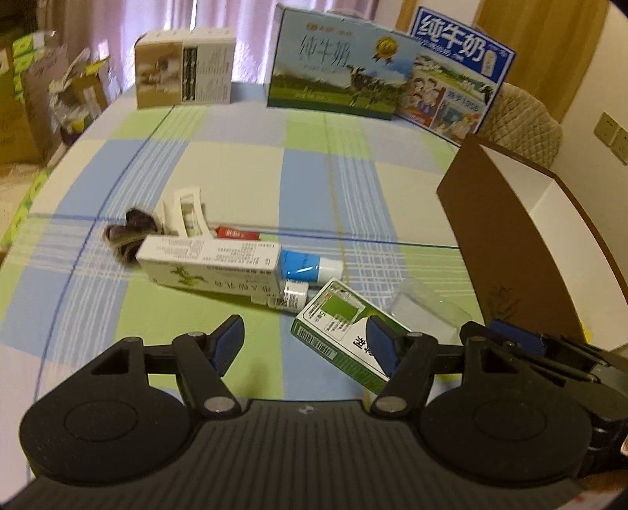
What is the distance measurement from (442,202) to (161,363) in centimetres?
44.0

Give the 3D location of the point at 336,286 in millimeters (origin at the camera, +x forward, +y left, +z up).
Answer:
(252, -25, -32)

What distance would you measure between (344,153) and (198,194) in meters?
0.257

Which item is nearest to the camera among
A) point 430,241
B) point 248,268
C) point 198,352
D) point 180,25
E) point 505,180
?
point 198,352

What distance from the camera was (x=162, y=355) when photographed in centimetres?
8.4

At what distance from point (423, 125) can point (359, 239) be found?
1.440 ft

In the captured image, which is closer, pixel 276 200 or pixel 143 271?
pixel 143 271

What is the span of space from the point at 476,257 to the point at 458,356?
0.969 feet

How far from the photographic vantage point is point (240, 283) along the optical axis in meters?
0.228

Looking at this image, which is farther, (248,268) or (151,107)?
(151,107)

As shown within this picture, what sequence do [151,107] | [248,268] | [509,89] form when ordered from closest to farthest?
1. [248,268]
2. [151,107]
3. [509,89]

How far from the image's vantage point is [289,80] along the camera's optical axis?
47.6cm

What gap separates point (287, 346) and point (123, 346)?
0.574 feet

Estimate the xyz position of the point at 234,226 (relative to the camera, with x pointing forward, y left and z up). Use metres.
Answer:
(0.315, 0.080, 0.025)

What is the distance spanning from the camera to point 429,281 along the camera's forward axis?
0.320 m

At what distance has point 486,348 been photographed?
0.266 feet

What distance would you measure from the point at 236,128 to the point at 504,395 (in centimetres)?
48.4

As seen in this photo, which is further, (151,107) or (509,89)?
(509,89)

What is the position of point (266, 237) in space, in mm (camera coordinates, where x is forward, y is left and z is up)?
(314, 44, 13)

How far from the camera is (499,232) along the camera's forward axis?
288mm

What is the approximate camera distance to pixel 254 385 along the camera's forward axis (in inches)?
8.37

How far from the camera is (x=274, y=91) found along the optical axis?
1.602 feet

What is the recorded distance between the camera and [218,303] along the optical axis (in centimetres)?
25.4
